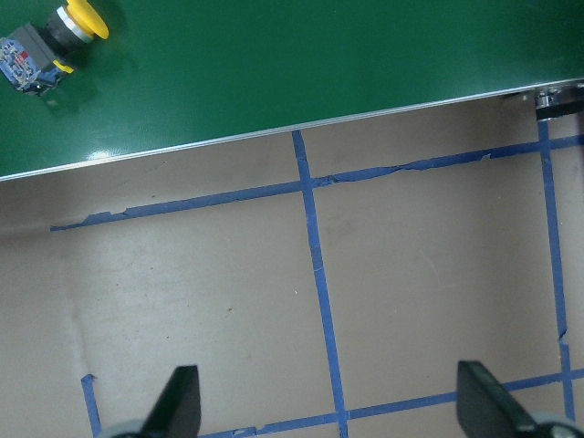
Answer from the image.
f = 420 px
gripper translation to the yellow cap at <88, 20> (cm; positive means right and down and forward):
(-16.5, -18.7, 17.4)
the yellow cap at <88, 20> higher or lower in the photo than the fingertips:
higher
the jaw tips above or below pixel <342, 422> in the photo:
above
